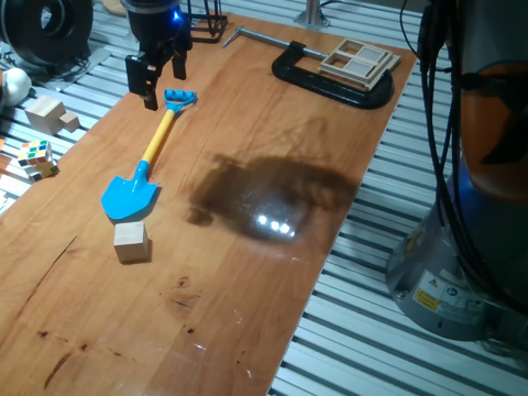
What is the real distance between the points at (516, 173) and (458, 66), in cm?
12.2
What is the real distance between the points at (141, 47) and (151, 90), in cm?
6.4
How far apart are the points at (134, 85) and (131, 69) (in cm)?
2.9
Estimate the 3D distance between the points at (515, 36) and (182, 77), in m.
0.532
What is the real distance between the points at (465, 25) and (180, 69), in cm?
47.7
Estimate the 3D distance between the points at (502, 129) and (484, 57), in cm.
7.0
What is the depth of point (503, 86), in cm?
47.6
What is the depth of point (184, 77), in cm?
85.7
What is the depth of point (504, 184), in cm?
50.8
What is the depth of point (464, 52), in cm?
50.2
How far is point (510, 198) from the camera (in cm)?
51.3
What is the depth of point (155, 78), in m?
0.767
